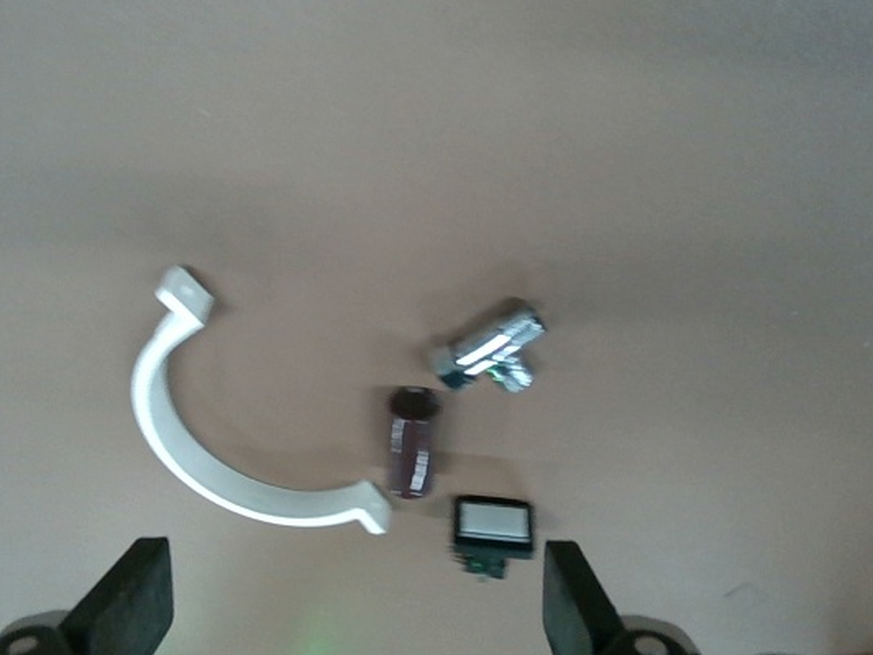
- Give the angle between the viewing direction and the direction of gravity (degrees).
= 32
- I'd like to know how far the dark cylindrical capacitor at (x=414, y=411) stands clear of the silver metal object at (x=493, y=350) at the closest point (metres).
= 0.02
